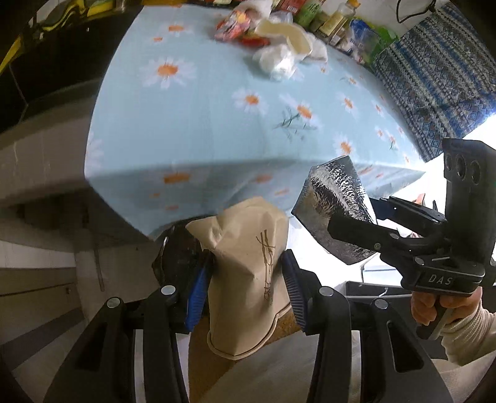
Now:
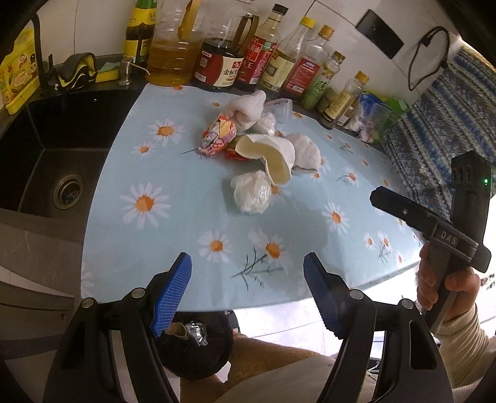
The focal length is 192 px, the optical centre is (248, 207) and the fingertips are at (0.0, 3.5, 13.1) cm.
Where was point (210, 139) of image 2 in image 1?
[227, 25]
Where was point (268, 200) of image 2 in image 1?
[291, 69]
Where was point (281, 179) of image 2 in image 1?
[303, 51]
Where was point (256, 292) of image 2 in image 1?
[299, 144]
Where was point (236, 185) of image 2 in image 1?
[261, 54]
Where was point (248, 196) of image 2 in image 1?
[275, 60]
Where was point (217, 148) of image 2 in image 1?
[235, 33]
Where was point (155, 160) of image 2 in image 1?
[171, 44]
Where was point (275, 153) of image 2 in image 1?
[294, 32]
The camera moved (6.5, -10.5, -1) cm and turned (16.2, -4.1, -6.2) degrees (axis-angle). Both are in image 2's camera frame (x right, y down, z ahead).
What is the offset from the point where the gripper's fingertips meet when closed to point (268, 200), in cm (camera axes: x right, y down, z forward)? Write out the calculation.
Same point in image 1: (291, 69)
Lens distortion: too large to triangulate
Estimated depth ≈ 24.3 cm
Right of the camera = (x - centre x) × depth / focal length = (268 - 248) × 24.3 / 192 = 2.5 cm
Down from the camera = (y - centre y) × depth / focal length = (200 - 207) × 24.3 / 192 = -0.9 cm
Offset = (right, down, depth) - fingertips = (2.5, -0.9, 24.3) - (0.0, 3.5, 13.1) = (2.5, -4.4, 11.2) cm
Would the fingertips close on that exact spot? no
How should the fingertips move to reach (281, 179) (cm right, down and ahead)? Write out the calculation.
Same point in image 1: (303, 51)
Lens distortion: too large to triangulate
Estimated depth ≈ 23.9 cm
Right of the camera = (x - centre x) × depth / focal length = (281 - 248) × 23.9 / 192 = 4.1 cm
Down from the camera = (y - centre y) × depth / focal length = (179 - 207) × 23.9 / 192 = -3.5 cm
Offset = (right, down, depth) - fingertips = (4.1, -3.5, 23.9) - (0.0, 3.5, 13.1) = (4.1, -7.0, 10.8) cm
Would the fingertips close on that exact spot? no
